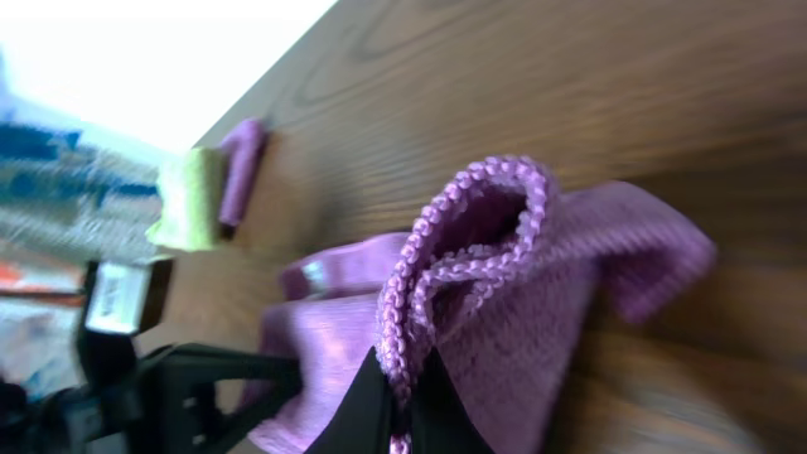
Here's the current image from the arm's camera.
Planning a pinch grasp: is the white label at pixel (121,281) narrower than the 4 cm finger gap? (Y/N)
Y.
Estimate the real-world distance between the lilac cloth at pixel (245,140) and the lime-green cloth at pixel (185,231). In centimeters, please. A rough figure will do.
12 cm.
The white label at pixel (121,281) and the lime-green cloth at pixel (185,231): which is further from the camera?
The lime-green cloth.
